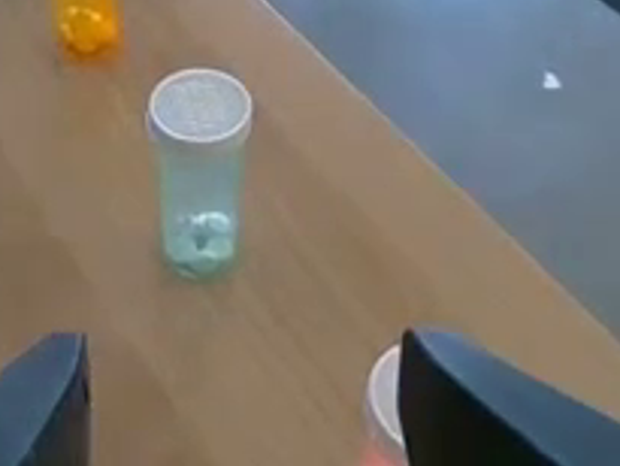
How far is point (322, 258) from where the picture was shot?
0.298 meters

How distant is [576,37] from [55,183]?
1715mm

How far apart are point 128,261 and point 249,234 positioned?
38 mm

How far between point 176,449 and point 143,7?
0.177m

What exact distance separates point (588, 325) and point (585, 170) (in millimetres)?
1440

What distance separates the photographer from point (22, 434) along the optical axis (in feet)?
0.248

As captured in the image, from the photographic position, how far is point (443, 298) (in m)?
0.293

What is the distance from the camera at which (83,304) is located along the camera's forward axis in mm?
279

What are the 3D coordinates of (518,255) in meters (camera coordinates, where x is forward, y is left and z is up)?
(0.305, -0.060, -0.006)

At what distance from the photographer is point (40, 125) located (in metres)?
0.319

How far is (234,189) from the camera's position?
267mm

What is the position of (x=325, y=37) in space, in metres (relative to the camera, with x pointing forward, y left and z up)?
(1.837, -0.021, 0.364)

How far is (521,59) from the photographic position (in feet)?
6.025

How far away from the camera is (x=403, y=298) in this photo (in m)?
0.292

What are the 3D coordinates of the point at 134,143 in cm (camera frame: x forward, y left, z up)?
(31.9, 5.9, 3.0)

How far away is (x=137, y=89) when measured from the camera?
334mm

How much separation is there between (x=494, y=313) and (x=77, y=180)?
5.24 inches

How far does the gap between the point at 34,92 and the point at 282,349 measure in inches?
5.11
